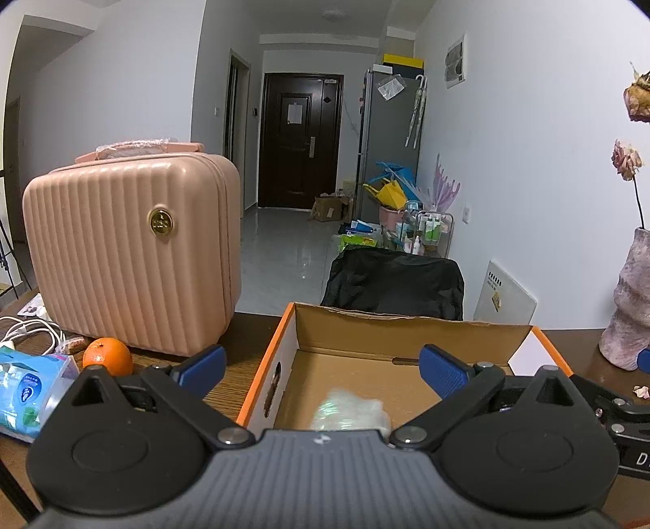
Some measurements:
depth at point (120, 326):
31 centimetres.
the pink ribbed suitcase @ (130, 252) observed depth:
27 centimetres.
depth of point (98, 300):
30 centimetres.
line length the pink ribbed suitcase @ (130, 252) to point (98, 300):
9 centimetres.
